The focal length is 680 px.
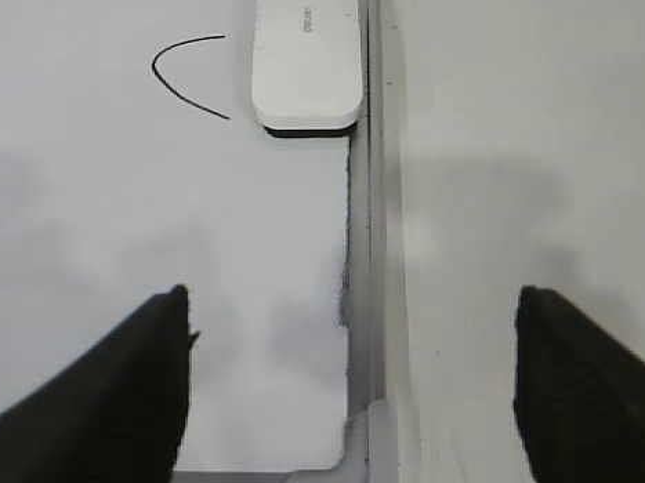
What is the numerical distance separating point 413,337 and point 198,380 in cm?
10.2

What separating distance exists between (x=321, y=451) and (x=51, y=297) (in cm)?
14.7

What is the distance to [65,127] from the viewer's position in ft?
1.271

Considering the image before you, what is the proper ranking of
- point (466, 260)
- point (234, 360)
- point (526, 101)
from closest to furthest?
point (234, 360) < point (466, 260) < point (526, 101)

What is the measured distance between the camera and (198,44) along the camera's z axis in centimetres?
42.2

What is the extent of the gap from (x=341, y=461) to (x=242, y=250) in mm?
115

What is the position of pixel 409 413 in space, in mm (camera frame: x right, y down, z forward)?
(40, 78, 313)

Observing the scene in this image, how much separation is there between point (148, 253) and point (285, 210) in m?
0.072

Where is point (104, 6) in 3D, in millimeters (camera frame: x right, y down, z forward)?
(-142, -153, 441)

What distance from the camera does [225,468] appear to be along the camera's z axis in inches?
11.39

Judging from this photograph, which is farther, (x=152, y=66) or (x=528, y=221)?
(x=152, y=66)

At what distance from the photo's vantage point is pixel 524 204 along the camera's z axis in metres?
0.370

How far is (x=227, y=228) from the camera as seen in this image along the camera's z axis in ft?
1.156

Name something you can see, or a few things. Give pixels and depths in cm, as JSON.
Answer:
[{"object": "eraser", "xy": [307, 46], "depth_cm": 37.8}]

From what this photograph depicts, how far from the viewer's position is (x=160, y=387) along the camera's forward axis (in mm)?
105

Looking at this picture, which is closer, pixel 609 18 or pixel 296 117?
pixel 296 117

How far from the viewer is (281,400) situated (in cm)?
30.5

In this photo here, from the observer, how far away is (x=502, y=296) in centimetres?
34.2
